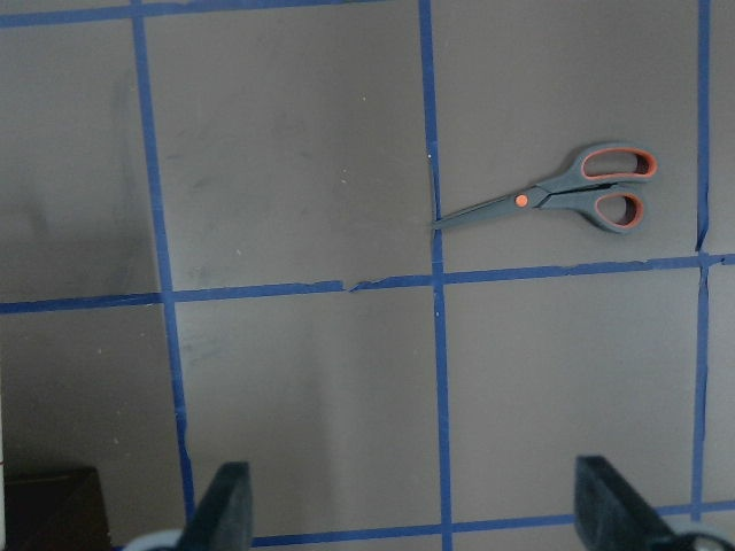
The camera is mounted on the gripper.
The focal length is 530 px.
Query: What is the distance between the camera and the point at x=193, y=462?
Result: approximately 49.2 centimeters
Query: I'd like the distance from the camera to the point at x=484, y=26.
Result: approximately 44.4 centimeters
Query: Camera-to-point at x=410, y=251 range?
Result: approximately 46.9 centimeters
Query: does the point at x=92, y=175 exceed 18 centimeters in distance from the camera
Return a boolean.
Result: true
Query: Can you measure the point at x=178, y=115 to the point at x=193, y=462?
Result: approximately 31.0 centimeters
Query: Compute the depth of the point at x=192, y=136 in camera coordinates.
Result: approximately 45.0 centimeters
